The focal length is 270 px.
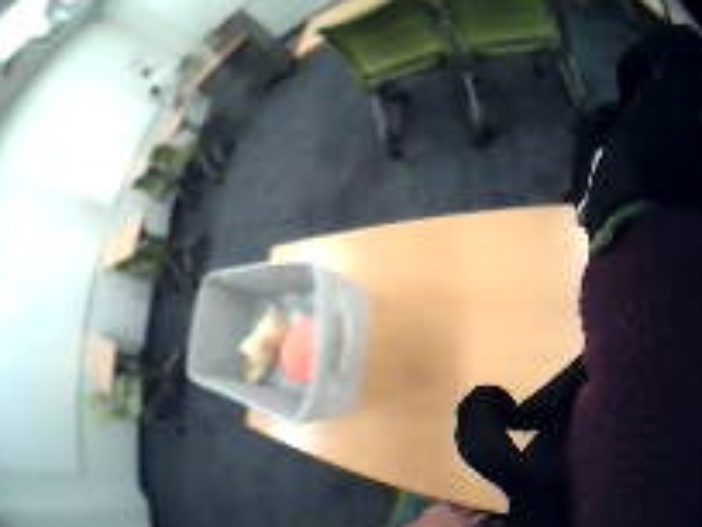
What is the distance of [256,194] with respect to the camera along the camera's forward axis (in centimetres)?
190.4

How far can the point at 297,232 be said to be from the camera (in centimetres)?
157.5

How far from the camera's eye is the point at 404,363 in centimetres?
41.3

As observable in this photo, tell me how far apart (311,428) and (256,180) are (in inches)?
76.04

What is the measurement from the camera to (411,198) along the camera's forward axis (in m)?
1.293

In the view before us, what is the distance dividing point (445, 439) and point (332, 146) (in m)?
1.694

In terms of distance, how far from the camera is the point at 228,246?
1.871m

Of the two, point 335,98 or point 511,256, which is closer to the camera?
point 511,256

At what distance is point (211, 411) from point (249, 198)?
5.258 feet

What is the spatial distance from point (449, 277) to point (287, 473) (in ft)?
4.298

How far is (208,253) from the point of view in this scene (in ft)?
6.463

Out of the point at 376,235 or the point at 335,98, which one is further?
the point at 335,98

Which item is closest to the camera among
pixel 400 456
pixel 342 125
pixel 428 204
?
pixel 400 456

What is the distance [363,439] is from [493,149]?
1281 mm

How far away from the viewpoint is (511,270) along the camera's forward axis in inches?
15.36

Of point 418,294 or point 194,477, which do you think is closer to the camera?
point 418,294

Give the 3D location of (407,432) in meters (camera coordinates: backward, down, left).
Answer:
(-0.371, 0.255, -0.100)

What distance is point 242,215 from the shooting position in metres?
1.914

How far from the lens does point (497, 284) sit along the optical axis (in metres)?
0.393

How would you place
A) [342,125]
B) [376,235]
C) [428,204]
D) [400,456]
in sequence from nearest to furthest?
[400,456] < [376,235] < [428,204] < [342,125]

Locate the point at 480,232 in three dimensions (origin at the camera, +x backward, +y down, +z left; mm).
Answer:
(-430, -51, -211)

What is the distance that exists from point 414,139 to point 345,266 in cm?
114.0

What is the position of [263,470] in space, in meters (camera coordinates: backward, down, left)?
(-1.145, 1.132, 0.414)
